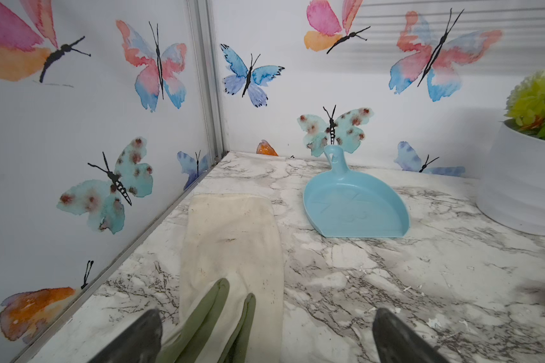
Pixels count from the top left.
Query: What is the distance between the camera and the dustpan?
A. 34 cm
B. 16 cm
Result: A
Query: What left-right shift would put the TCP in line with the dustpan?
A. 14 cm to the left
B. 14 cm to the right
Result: B
